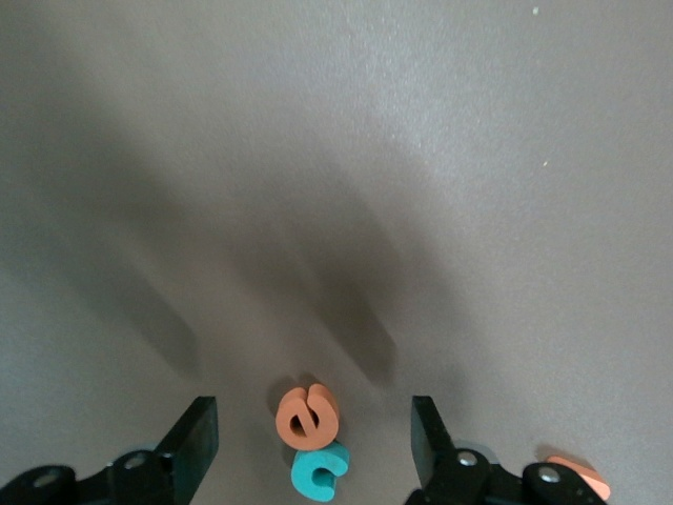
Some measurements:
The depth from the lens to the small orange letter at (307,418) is 0.16 m.
